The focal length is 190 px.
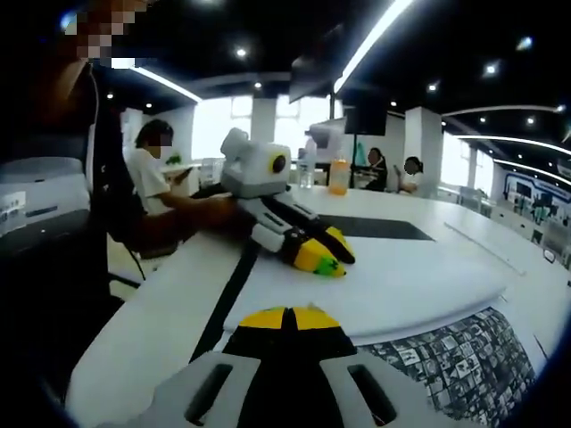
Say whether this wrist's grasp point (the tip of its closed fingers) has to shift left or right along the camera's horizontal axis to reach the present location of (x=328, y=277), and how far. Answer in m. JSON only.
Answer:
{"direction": "right", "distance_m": 0.027}

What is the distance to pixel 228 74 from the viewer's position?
9.538 feet

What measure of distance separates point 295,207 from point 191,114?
521.0cm

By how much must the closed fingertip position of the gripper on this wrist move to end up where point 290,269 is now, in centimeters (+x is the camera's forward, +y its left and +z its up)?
(5.7, 0.9, 0.6)

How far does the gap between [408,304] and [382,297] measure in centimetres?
2.6

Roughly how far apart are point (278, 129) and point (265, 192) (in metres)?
4.252

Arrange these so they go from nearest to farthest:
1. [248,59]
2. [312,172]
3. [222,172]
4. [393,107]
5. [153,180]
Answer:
[222,172] → [312,172] → [153,180] → [248,59] → [393,107]

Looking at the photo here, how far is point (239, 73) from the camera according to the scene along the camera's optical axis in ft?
9.582

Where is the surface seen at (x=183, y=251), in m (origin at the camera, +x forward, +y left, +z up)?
(0.207, 0.130, -0.040)

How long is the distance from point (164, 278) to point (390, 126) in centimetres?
497.0

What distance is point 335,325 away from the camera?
7.8 cm

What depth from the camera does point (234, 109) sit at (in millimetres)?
3867

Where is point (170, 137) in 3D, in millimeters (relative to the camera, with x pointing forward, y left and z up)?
(948, 743, 521)

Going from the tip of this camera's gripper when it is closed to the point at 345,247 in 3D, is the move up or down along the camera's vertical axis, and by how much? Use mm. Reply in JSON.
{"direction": "up", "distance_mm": 25}

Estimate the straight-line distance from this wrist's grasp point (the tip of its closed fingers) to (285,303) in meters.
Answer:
0.018

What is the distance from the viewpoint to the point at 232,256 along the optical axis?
209 millimetres

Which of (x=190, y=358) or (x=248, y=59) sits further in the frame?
(x=248, y=59)

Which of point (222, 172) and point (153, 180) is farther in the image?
point (153, 180)

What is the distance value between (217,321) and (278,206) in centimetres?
15.4

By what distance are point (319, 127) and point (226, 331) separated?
3.652 feet

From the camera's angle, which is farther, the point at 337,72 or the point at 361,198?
the point at 337,72

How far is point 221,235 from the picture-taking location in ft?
0.857

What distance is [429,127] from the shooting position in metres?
3.039

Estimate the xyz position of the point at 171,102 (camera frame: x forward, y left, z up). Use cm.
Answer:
(363.5, 312.4, 313.8)

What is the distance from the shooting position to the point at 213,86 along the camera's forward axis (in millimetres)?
3269

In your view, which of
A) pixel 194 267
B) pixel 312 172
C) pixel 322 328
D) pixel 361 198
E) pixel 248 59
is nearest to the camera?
pixel 322 328

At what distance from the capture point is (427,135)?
3096 millimetres
